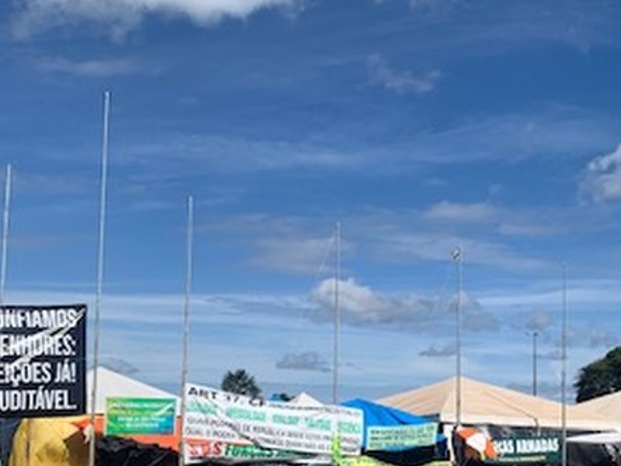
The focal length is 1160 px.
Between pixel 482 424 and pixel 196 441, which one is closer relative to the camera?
pixel 196 441

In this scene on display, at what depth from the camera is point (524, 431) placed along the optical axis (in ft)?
149

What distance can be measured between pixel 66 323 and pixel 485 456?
614 inches

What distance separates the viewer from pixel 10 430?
1393 inches

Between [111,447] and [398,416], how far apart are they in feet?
32.4

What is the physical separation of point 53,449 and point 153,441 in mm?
3105

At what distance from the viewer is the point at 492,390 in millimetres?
53257

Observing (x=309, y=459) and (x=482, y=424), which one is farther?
(x=482, y=424)

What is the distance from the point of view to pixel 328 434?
37.1m

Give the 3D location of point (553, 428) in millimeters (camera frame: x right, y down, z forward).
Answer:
(10079, 8129, 47140)

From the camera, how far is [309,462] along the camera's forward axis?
3613cm

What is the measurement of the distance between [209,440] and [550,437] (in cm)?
1462

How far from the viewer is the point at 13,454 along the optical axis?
3537cm

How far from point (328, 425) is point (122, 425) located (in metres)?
6.65

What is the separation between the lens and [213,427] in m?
34.7

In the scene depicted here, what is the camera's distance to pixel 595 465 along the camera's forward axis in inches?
1710

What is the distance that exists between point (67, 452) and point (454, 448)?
13.2 m

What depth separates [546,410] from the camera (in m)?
53.2

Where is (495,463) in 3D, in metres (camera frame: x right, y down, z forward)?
(6.77, 8.46, 41.66)

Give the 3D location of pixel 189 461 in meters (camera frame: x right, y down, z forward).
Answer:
(-3.57, 6.77, 34.50)
